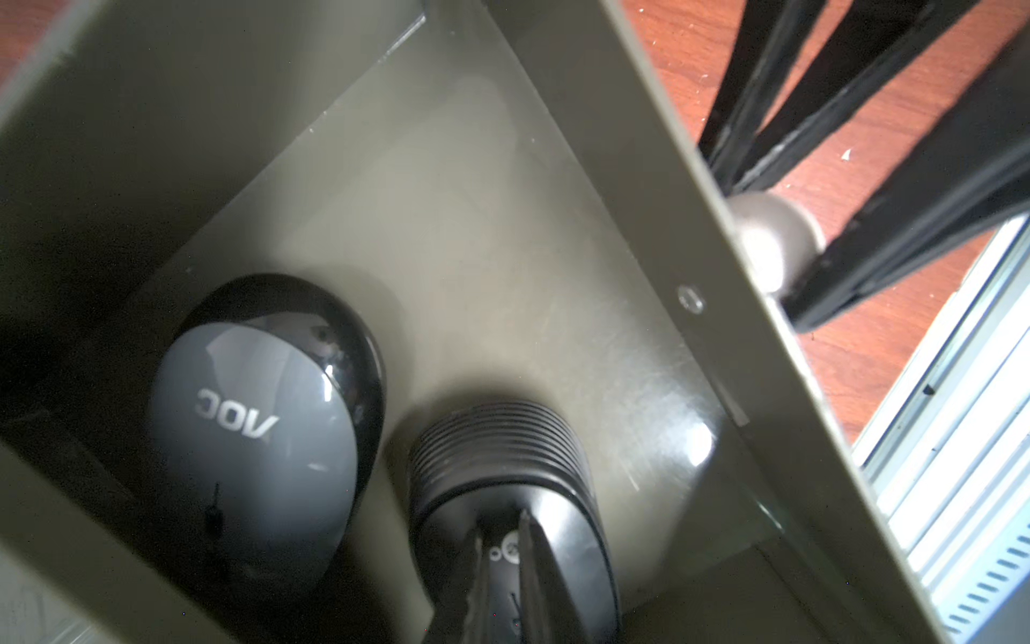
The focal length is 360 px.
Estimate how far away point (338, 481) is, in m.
0.103
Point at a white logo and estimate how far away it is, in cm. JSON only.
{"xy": [230, 414], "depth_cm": 9.2}
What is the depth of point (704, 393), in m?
0.120
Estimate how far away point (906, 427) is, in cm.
26.5
